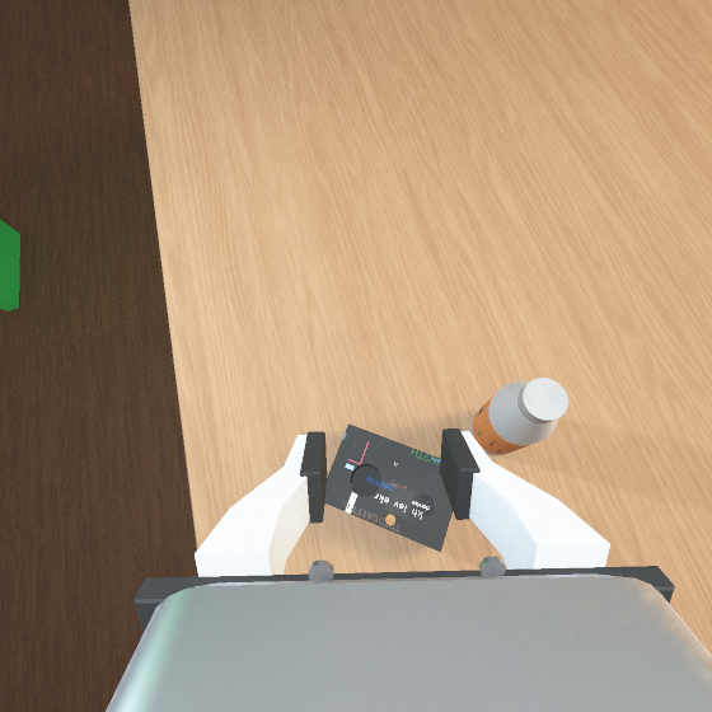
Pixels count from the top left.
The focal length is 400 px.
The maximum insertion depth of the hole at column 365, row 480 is 2 centimetres.
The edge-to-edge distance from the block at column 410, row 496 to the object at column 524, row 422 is 3 centimetres.
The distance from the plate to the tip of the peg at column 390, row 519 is 2 centimetres.
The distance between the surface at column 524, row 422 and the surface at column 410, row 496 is 13 centimetres.
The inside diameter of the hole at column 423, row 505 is 2 centimetres.
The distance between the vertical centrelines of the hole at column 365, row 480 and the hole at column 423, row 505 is 6 centimetres.
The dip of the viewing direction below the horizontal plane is 70 deg.
